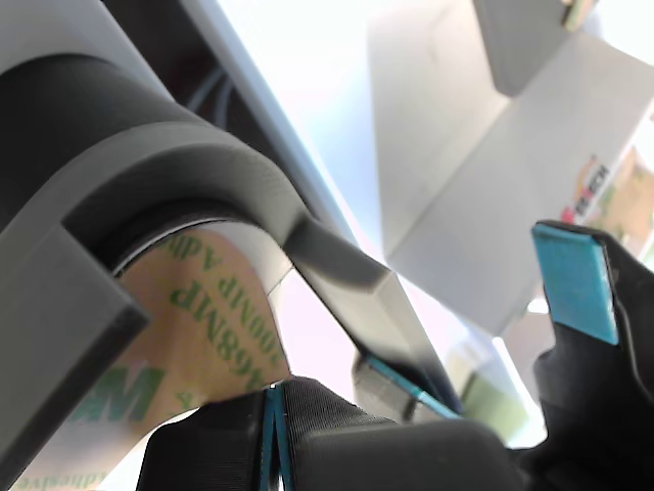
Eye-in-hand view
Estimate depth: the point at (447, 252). 35.3cm
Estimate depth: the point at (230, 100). 24.9cm
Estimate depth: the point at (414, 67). 30.2cm
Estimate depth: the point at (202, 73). 22.9cm
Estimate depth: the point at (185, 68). 22.0cm
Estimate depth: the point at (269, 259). 12.5cm
